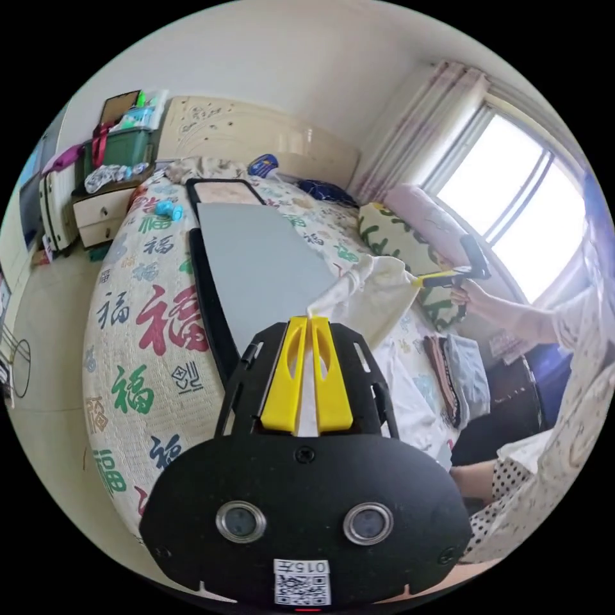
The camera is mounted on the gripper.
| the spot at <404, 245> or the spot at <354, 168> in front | spot at <404, 245> |
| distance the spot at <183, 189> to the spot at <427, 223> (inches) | 73.3 |
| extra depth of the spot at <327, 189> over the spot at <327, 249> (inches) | 31.3 |
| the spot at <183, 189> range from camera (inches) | 34.7 |
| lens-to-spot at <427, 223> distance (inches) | 45.9 |
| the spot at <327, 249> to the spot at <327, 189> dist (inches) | 53.9 |
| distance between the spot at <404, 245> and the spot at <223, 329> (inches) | 54.6 |
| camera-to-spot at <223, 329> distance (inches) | 19.1 |
